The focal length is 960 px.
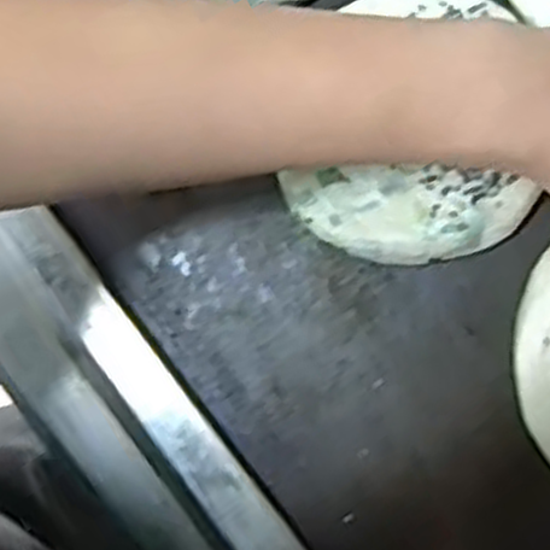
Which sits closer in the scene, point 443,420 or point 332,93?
point 332,93

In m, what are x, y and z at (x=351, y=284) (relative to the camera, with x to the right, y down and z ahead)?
(0.034, 0.004, 0.425)

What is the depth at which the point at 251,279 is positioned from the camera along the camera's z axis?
0.433 meters

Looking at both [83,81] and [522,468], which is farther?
[522,468]

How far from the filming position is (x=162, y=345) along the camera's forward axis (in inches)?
17.18

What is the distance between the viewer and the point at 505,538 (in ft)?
1.355

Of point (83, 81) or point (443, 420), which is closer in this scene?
point (83, 81)

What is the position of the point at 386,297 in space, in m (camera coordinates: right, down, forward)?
(0.049, 0.010, 0.423)

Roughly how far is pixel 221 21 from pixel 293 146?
48 mm

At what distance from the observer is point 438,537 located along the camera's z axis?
16.46 inches

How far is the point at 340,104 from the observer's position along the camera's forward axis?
1.035 ft

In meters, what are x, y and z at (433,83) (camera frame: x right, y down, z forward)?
(0.053, -0.064, 0.318)

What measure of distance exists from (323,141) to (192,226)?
132 millimetres

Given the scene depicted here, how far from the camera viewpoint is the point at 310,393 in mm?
425

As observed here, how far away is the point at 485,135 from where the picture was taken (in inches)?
12.60

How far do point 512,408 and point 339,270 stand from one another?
3.71 inches

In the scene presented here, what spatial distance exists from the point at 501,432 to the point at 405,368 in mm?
48

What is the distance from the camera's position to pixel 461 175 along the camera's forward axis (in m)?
0.399

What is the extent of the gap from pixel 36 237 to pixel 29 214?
1.1cm

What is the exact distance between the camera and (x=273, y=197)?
0.433 meters

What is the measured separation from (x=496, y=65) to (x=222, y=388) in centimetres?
19.1
